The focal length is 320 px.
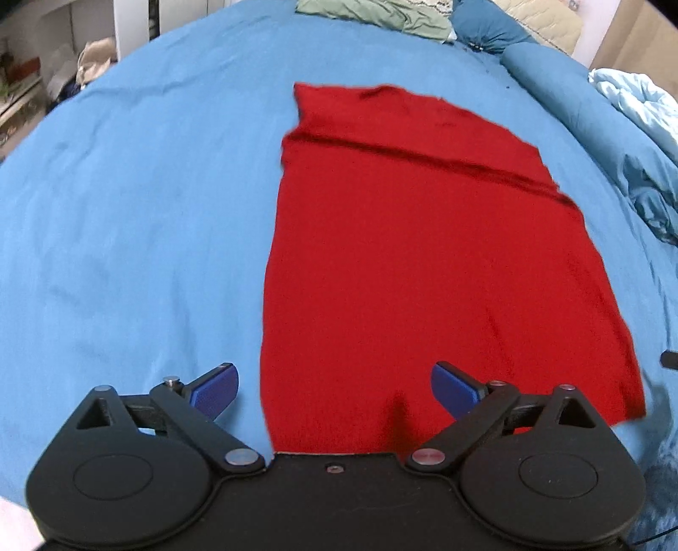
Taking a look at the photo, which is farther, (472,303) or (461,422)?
(472,303)

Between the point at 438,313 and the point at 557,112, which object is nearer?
the point at 438,313

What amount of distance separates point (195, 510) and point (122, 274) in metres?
0.220

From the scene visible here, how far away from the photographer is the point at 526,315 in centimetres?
25.5

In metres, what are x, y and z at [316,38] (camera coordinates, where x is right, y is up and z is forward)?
(-0.053, 0.661, 0.603)

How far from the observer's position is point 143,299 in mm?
197

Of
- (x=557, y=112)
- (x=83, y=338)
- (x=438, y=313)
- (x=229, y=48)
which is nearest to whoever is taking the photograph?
(x=83, y=338)

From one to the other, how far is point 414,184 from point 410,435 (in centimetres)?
25.1

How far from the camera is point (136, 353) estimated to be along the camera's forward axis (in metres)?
0.176

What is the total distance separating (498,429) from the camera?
0.244 ft

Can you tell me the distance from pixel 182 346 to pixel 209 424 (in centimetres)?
13.3

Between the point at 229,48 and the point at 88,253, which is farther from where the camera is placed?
the point at 229,48

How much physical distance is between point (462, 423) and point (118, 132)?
454mm

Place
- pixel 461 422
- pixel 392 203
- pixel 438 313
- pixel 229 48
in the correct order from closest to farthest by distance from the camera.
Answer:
pixel 461 422, pixel 438 313, pixel 392 203, pixel 229 48

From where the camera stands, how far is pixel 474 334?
0.769 feet

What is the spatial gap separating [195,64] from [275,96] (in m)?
0.230

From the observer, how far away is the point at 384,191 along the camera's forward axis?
0.300 meters

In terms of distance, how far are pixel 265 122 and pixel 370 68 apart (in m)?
0.349

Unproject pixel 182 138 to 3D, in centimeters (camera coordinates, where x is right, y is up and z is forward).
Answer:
(-17.9, 18.3, 29.8)

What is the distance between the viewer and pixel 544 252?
0.307 metres

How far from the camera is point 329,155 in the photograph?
0.315 m

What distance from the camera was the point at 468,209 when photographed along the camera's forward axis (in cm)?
31.3

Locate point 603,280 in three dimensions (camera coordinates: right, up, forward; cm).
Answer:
(35.5, 2.0, 30.4)
